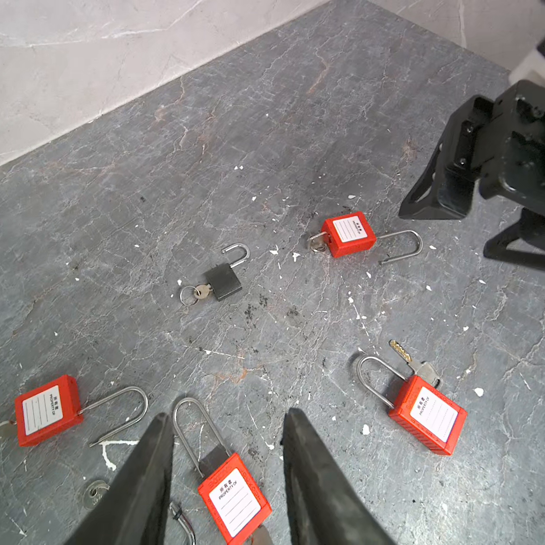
In pixel coordinates, is x of the small black padlock at 223,280 minus x of the red padlock at 429,415 positive or negative?
1: positive
2: negative

2: negative

Ranking the objects by how close they appear to the image's bottom edge, closest first, does the small black padlock at 223,280 rank above the red padlock at 429,415?
1: no
2: yes

1: no

Numbering the items starting from the image's left edge, which gets number 1, the red padlock at 429,415 or the small black padlock at 223,280?
1: the small black padlock
2: the red padlock

1: the small black padlock

Calling sorted(objects, key=lambda o: o.y) on pixel coordinates with y pointing down, which is last, the small black padlock at 223,280 or the red padlock at 429,415?
1: the small black padlock
2: the red padlock

2: the red padlock

